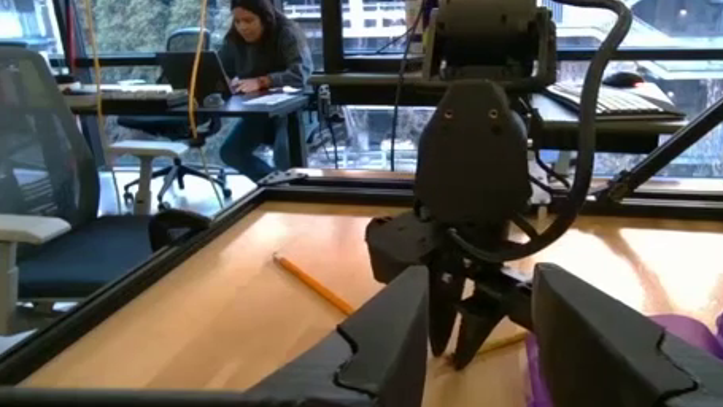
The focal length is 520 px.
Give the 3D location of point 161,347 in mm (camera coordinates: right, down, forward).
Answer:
(-168, 122, 459)

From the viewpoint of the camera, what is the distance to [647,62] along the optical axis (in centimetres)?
293.6

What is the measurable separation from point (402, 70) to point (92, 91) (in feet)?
5.661

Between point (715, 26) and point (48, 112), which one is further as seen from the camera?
point (715, 26)

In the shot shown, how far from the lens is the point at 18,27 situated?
12.326 feet

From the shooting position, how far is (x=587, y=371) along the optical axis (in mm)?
73

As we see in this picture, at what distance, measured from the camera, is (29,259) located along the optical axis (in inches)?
56.47

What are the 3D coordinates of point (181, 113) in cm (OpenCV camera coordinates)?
(-70.2, -35.6, 211.1)

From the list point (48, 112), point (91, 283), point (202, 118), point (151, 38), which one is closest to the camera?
point (91, 283)

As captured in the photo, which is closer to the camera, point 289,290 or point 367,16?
point 289,290

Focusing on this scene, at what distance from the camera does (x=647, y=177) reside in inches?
26.18

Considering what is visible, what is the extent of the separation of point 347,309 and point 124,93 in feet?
6.717

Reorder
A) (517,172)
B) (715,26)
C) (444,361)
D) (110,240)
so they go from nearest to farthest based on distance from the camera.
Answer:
(517,172) → (444,361) → (110,240) → (715,26)

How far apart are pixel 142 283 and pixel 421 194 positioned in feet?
1.271

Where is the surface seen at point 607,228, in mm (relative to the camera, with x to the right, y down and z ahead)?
(325, 33, 647)

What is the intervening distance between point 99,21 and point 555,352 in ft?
13.617

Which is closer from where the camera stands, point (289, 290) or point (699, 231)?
point (289, 290)

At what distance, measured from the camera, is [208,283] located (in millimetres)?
564

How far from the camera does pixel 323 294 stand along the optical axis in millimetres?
526

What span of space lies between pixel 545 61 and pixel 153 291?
0.445m

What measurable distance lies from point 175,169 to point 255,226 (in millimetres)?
2691

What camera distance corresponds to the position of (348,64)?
116.1 centimetres

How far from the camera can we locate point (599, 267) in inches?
21.55
